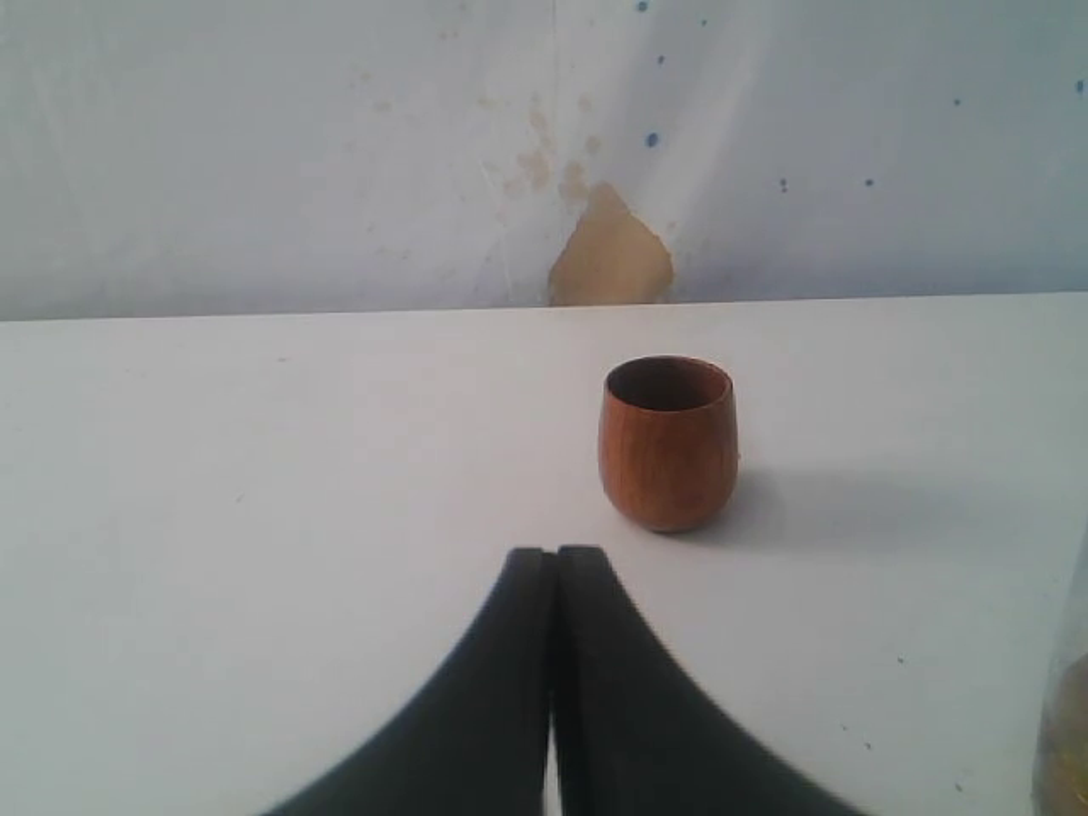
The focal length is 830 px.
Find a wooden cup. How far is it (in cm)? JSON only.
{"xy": [667, 442], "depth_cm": 40.7}
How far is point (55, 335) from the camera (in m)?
0.762
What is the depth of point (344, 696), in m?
0.353
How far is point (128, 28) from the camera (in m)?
0.689
